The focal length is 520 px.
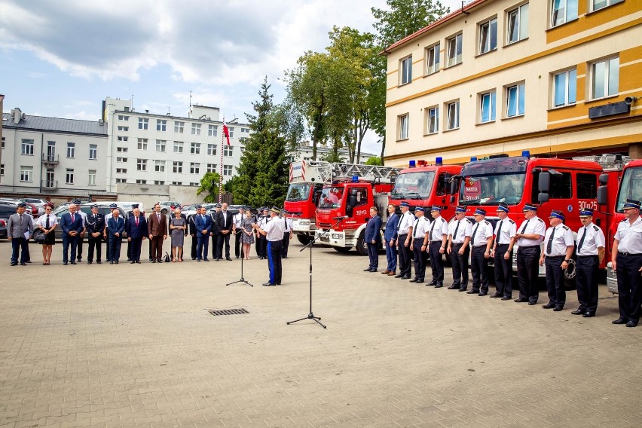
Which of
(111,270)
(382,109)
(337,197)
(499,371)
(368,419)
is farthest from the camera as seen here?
(382,109)

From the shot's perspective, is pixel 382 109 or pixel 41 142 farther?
pixel 41 142

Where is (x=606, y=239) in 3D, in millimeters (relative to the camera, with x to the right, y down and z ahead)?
(6980, 618, 12641)

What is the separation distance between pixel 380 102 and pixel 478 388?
34881mm

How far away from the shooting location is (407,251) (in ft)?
46.0

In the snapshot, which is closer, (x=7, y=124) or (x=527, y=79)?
(x=527, y=79)

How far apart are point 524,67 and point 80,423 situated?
1996cm

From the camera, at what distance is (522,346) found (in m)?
7.10

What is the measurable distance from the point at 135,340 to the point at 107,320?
152cm

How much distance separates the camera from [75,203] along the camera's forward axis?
727 inches

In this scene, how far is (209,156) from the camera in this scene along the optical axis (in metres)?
78.7

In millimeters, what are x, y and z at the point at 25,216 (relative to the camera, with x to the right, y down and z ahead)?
(-9071, 81, 15883)

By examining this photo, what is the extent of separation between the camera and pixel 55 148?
6744 centimetres

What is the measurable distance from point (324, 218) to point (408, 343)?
1276cm

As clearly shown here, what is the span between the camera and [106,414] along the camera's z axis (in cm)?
457

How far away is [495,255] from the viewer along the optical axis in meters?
10.9

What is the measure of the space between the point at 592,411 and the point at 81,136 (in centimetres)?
7403

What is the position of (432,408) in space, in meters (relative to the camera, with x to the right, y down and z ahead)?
(1.05, 1.81, 4.83)

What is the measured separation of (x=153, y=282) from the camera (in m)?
12.7

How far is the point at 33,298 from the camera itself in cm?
1014

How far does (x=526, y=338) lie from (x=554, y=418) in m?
3.06

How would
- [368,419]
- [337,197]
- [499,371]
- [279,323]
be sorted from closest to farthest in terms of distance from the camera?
[368,419] → [499,371] → [279,323] → [337,197]
